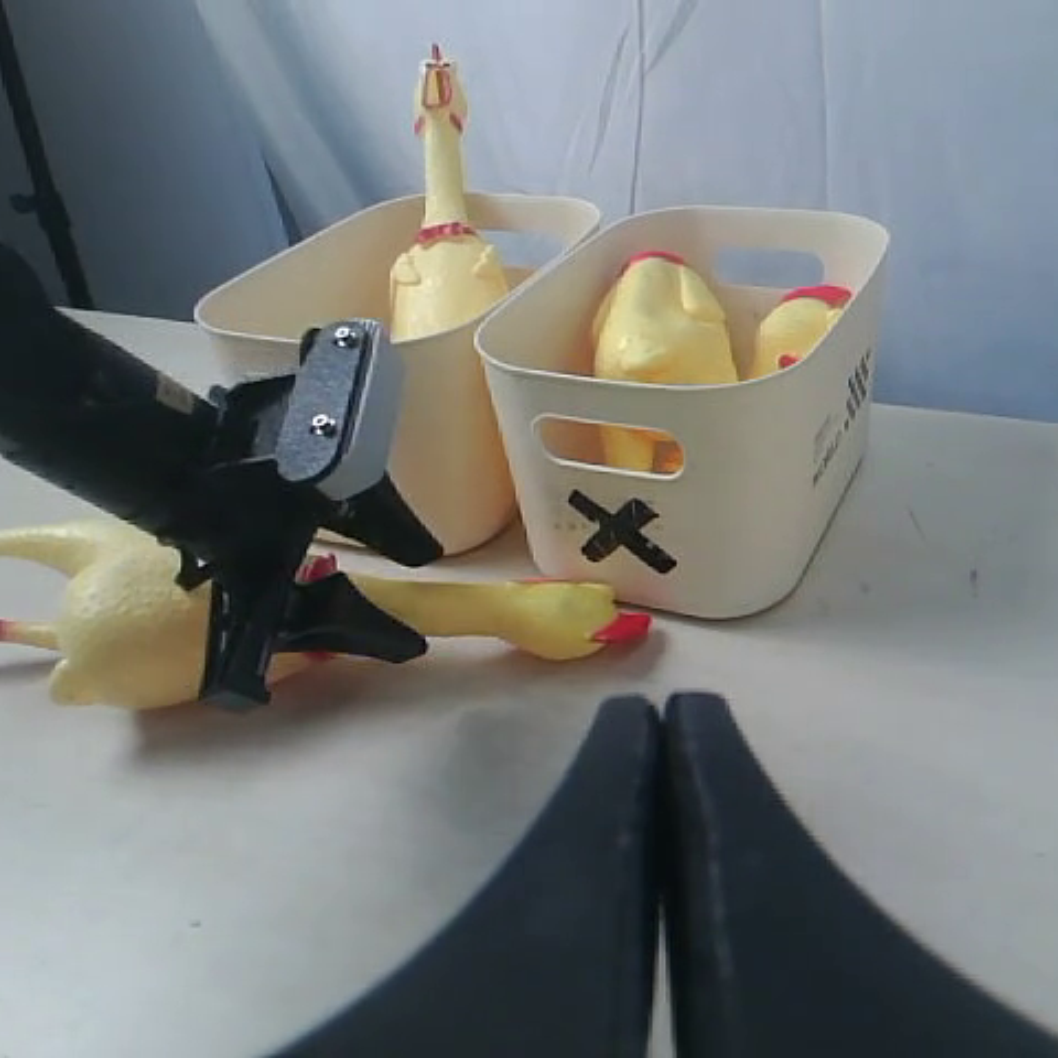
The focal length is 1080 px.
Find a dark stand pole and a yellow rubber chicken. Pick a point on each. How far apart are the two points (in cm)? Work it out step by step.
Dark stand pole: pixel (45, 203), depth: about 114.2 cm
Yellow rubber chicken: pixel (790, 331), depth: about 65.4 cm
Gap across the image: about 74.7 cm
Depth gap = 114.2 - 65.4 = 48.8 cm
Distance = sqrt(gap across the image^2 + depth gap^2) = sqrt(74.7^2 + 48.8^2) = 89.2 cm
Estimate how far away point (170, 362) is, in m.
0.916
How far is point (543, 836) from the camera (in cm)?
8.7
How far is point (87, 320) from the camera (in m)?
1.019
